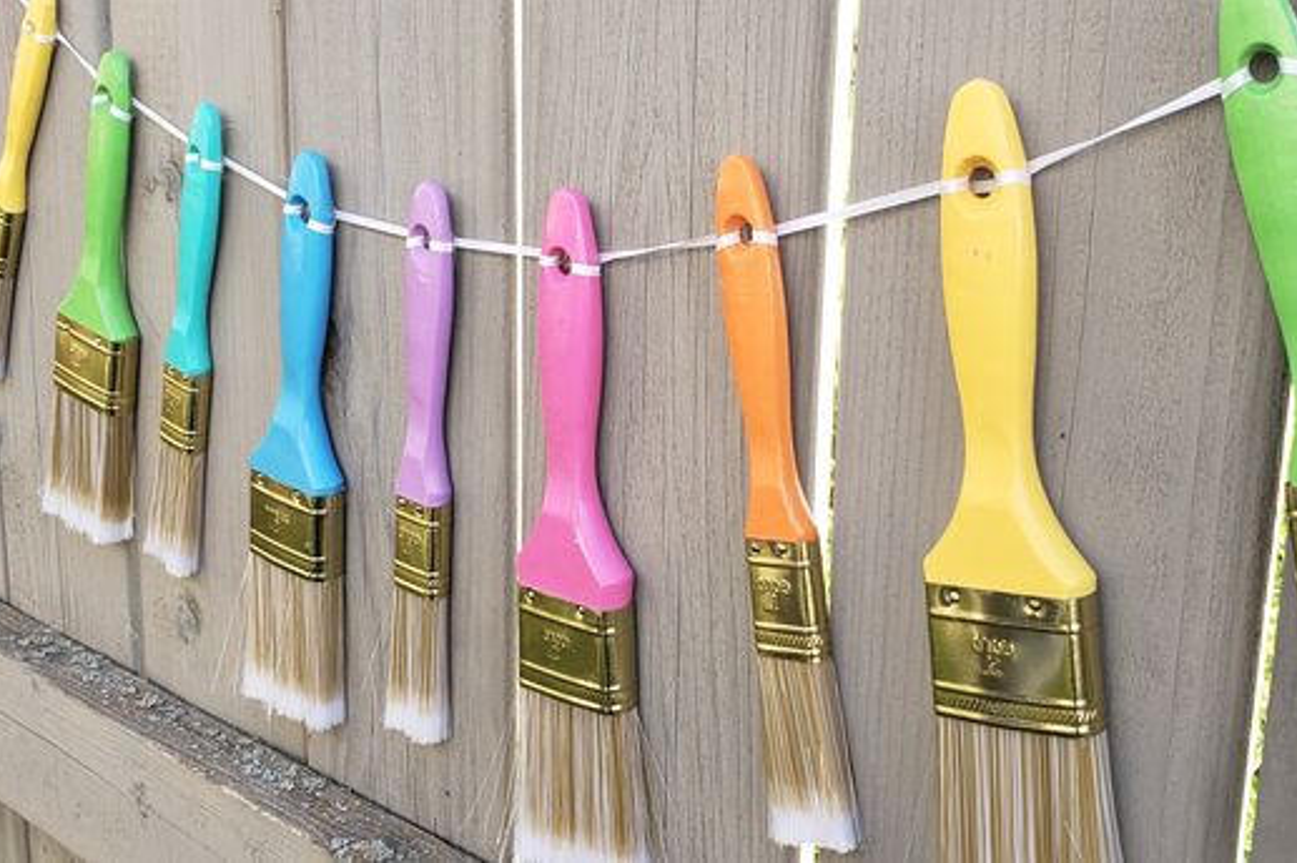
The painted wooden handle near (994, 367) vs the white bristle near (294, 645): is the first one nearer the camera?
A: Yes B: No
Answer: A
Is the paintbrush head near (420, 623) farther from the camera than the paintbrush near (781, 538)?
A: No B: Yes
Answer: B
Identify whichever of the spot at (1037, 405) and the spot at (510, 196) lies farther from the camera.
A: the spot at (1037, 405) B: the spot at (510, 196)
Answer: B
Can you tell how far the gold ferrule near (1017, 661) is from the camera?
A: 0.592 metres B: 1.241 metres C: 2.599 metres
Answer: A
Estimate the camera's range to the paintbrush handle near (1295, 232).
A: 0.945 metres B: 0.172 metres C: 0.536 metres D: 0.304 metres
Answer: C
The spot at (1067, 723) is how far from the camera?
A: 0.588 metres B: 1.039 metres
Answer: A
